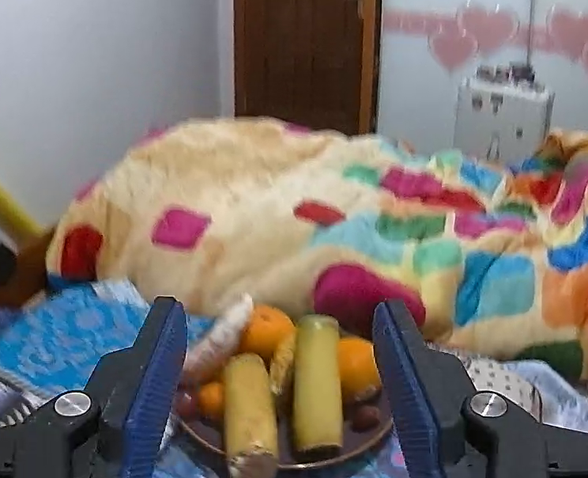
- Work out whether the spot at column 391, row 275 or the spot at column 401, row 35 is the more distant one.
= spot at column 401, row 35
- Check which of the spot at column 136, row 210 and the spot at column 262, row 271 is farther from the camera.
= spot at column 136, row 210
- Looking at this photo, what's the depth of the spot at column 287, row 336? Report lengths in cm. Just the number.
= 43.2
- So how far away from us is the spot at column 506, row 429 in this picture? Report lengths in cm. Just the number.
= 7.4
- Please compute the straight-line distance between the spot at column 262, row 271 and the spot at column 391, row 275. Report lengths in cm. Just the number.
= 18.8
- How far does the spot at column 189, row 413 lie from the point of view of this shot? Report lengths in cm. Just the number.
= 36.8
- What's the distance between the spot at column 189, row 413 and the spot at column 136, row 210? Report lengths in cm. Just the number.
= 56.5
